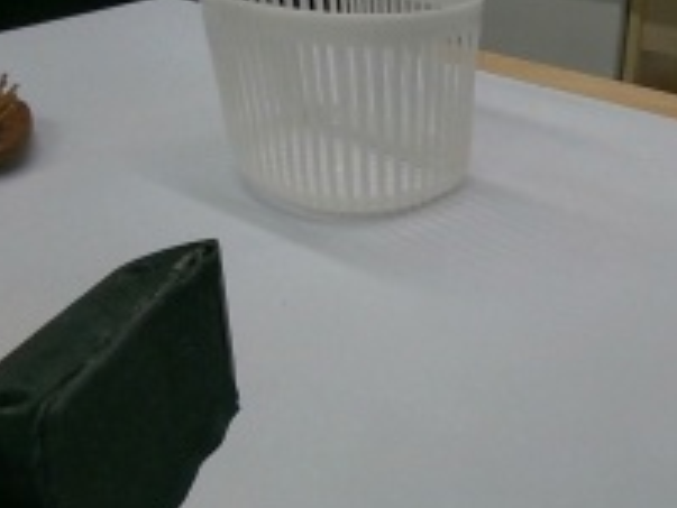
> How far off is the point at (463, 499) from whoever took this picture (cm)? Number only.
20.3
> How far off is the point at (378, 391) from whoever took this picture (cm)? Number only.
24.3
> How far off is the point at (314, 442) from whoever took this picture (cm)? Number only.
22.8
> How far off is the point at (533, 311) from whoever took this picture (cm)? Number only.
27.0
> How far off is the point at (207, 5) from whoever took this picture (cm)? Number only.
33.0
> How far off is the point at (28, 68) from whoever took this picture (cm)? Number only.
55.4
